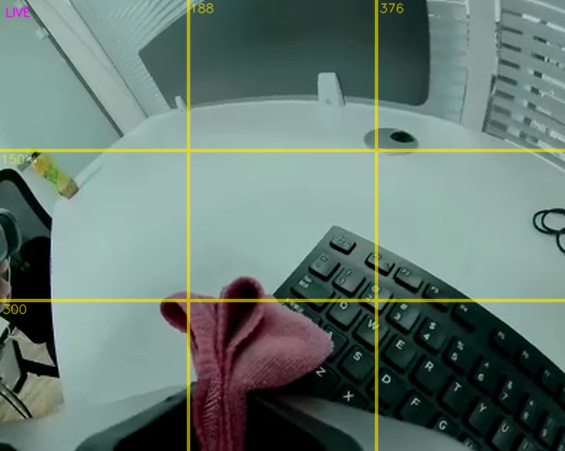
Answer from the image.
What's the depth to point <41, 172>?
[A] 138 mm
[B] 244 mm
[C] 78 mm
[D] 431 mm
[D] 431 mm

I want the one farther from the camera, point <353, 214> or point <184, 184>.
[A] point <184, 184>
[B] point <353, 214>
[A] point <184, 184>

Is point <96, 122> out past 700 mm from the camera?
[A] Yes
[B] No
[A] Yes

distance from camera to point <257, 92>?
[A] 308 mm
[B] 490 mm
[B] 490 mm

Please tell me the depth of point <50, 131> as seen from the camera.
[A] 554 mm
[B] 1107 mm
[B] 1107 mm

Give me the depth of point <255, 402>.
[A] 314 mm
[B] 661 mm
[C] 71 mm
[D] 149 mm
[C] 71 mm

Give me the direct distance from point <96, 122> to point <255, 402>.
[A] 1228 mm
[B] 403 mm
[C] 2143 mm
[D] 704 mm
[C] 2143 mm

